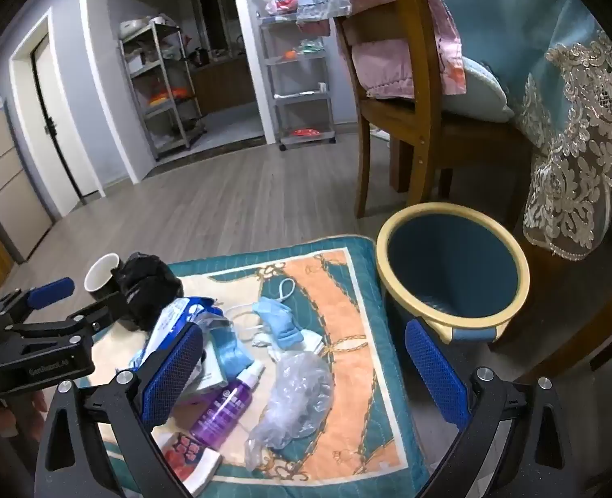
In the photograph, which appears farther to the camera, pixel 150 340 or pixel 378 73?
pixel 378 73

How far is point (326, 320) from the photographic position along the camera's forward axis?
1.065 ft

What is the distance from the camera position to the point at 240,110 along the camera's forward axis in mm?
2827

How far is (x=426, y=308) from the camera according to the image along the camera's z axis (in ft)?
0.903

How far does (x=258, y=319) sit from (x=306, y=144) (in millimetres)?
1347

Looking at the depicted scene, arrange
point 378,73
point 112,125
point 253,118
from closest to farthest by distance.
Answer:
point 378,73
point 112,125
point 253,118

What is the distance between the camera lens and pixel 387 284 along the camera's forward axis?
31.9 cm

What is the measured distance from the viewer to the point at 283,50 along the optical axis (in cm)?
113.1

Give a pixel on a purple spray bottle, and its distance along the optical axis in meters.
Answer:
(227,407), 0.226 meters

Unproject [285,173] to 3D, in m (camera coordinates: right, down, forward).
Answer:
(-0.101, -0.376, 1.204)

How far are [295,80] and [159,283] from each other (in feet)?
4.854

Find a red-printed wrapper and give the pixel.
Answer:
(190, 456)

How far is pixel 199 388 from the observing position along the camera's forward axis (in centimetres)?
22.0

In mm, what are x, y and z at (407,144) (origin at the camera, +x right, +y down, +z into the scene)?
(366, -379, 800)

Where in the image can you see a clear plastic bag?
[296,395]

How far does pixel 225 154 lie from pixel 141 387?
177.5 centimetres

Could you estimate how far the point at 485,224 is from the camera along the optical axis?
372mm

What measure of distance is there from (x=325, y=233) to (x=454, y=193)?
58.0 centimetres

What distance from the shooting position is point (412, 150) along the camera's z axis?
2.678 ft

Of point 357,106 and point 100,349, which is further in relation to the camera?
point 357,106
